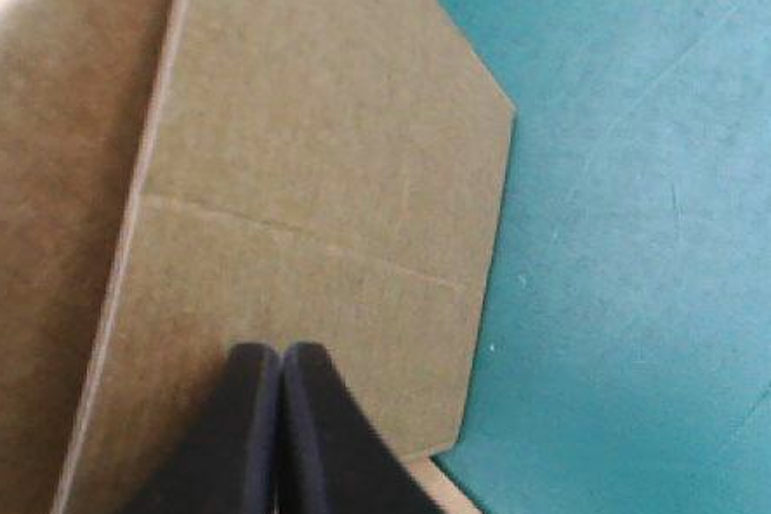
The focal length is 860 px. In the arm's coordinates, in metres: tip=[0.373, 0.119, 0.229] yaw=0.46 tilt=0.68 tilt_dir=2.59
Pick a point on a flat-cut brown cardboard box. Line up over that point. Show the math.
Flat-cut brown cardboard box: at (94, 98)
Going straight down, the gripper lands at: (423, 388)
Offset right in the picture ≈ -0.007 m
Offset up in the picture ≈ 0.035 m
Picture right, in the arm's axes = (cos(yaw), sin(yaw)) = (cos(0.46), sin(0.46)) = (0.896, 0.444)
Picture up, in the arm's axes = (-sin(yaw), cos(yaw)) = (-0.444, 0.896)
Move = offset right · picture right + offset up · picture up = -0.007 · (0.896, 0.444) + 0.035 · (-0.444, 0.896) = (-0.022, 0.028) m
Target = tip + move = (0.373, 0.119) + (-0.022, 0.028) = (0.351, 0.147) m
Length of the move = √((-0.022)² + 0.028²) = 0.036 m
Lined up before moving (within 0.02 m)? 0.036 ≥ 0.02, so no
